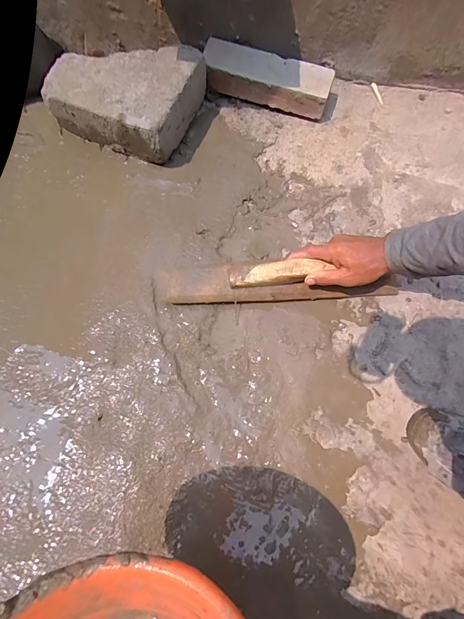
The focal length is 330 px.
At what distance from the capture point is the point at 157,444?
0.496 meters

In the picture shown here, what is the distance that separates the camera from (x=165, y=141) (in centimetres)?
58.1

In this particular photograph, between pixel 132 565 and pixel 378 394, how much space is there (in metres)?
0.415

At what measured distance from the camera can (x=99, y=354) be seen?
0.533 m

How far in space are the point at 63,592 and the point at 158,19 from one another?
0.869 metres

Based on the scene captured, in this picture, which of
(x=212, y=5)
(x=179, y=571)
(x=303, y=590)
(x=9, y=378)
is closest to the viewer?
(x=179, y=571)

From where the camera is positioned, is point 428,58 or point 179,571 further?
point 428,58

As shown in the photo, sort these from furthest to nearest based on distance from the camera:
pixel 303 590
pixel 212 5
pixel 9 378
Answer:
pixel 212 5 → pixel 9 378 → pixel 303 590

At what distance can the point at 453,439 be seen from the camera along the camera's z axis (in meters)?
0.459

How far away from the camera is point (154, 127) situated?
21.49 inches

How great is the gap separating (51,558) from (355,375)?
51.0cm

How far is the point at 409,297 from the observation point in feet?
1.874

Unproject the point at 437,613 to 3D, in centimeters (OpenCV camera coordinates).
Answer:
(27.5, 40.7, 43.9)

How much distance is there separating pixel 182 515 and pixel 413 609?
334 millimetres

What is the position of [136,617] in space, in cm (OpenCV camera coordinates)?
(-8.0, 25.7, 27.5)

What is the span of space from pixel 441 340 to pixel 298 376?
24.7 cm

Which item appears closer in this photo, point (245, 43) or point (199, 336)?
point (199, 336)

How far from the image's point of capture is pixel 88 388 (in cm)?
52.0

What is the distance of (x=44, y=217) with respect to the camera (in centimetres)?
61.8

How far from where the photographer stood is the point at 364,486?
19.10 inches

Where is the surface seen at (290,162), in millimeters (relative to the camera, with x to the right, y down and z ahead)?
(115, -290, 650)

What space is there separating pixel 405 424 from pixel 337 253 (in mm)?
285

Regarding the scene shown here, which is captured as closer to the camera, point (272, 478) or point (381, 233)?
point (272, 478)
